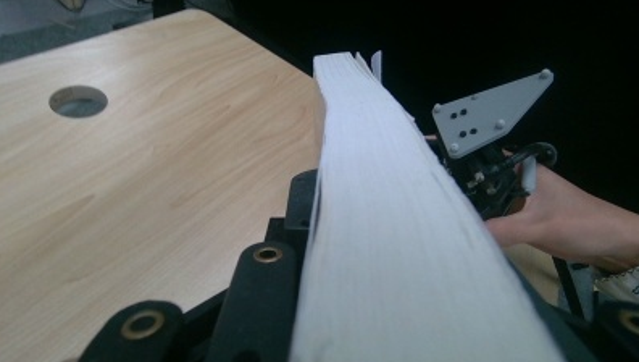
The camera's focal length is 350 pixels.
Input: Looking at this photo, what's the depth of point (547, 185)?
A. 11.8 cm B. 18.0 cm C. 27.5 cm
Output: C
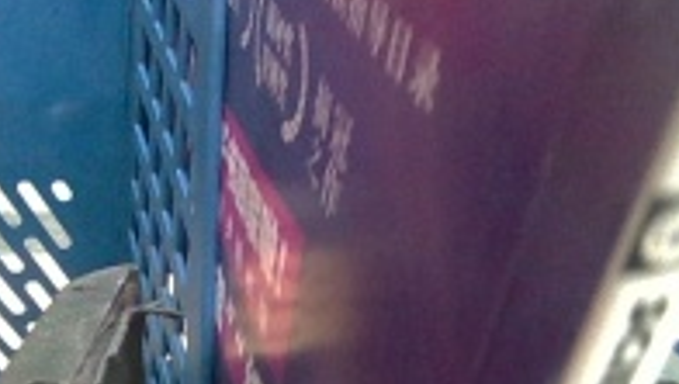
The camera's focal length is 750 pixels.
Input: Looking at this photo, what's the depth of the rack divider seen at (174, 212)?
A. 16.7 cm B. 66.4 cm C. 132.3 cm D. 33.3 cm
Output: A
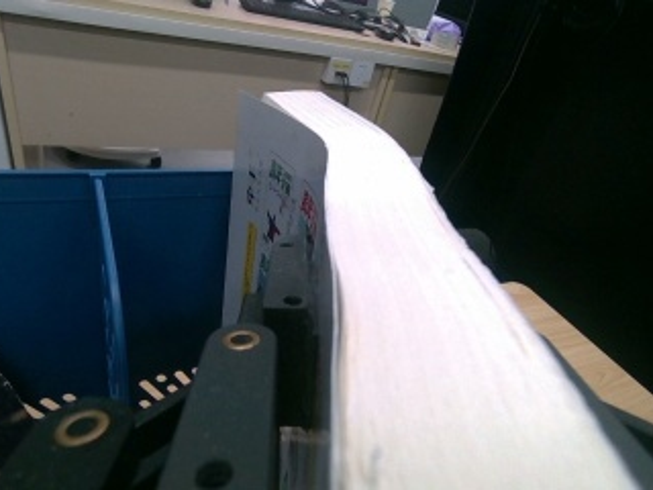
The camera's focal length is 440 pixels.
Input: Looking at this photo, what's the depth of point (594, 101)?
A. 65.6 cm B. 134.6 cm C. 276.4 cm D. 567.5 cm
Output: B
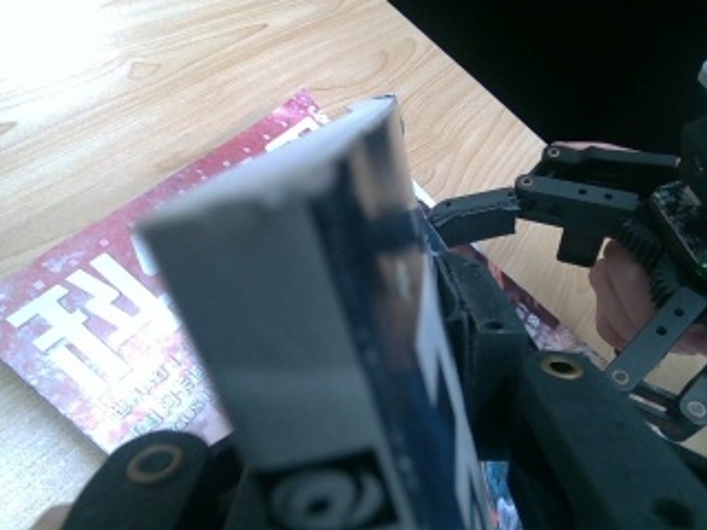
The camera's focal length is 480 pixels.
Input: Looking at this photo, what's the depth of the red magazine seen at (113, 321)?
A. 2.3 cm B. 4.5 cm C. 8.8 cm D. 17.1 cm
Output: D
